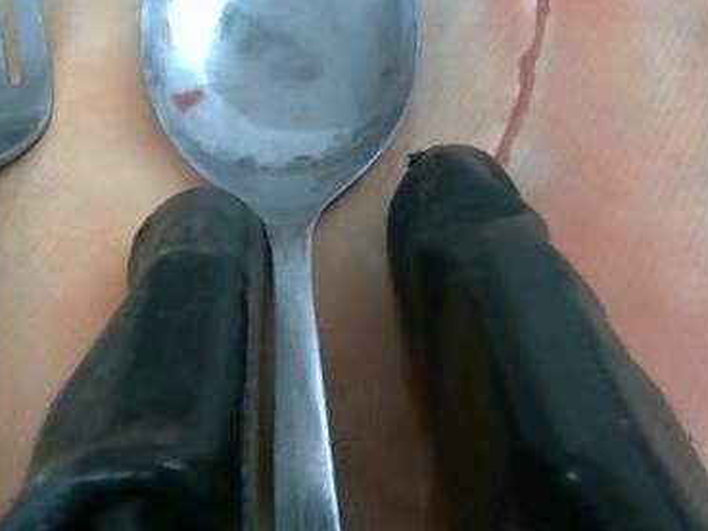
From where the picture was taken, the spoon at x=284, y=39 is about 11.9 centimeters away.
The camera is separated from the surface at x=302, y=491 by 7.8 centimeters.
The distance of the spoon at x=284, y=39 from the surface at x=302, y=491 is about 7.1 centimeters.
